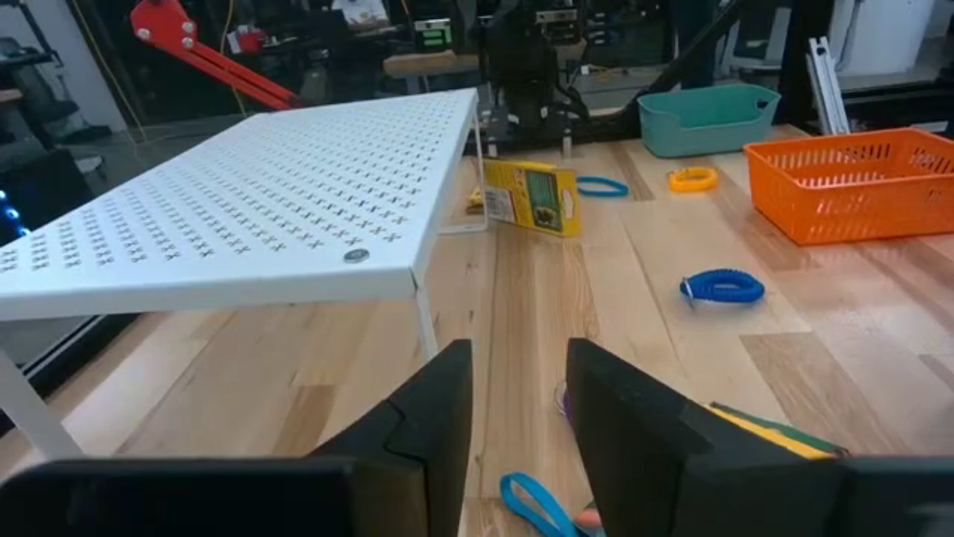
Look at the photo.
<question>State which side of the image the yellow-green crayon box near [531, 200] should be moved toward to align with the gripper.</question>
<answer>left</answer>
<question>If the goal is clearance from the orange basket near [856, 187], is the correct sideways move for the gripper right or left?</question>
<answer>left</answer>
